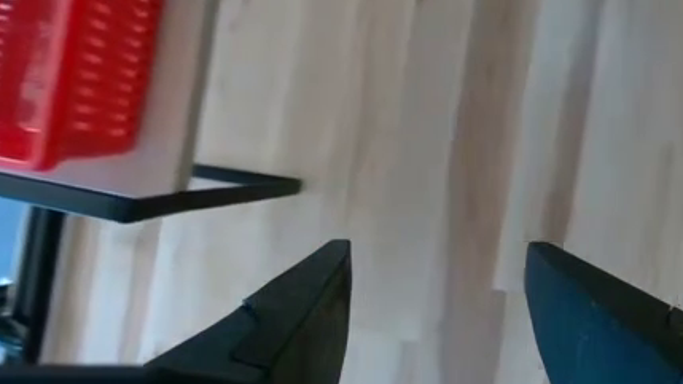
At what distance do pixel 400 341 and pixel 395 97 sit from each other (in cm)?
17.7

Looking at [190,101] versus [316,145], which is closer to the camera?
[190,101]

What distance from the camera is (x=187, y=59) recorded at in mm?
261

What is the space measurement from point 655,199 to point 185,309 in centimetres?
35.9

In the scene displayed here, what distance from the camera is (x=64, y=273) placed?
0.471m

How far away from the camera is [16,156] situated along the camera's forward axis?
0.738 feet

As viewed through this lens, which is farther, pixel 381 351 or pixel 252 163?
pixel 252 163

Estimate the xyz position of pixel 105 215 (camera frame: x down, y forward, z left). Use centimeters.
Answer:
(1.0, 23.3, 9.9)

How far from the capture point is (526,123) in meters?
0.345

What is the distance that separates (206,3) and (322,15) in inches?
6.08

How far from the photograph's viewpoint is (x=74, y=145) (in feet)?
0.727

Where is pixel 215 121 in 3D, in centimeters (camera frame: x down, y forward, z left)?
(-5.7, 42.7, 9.9)

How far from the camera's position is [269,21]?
1.357 ft

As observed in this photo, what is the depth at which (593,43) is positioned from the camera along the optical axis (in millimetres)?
332

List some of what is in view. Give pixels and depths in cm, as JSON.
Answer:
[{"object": "shelf leg", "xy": [35, 276], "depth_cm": 46.4}]

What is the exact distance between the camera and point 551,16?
34.1cm

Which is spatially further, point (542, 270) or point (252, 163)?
point (252, 163)

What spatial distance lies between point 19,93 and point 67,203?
0.097 metres
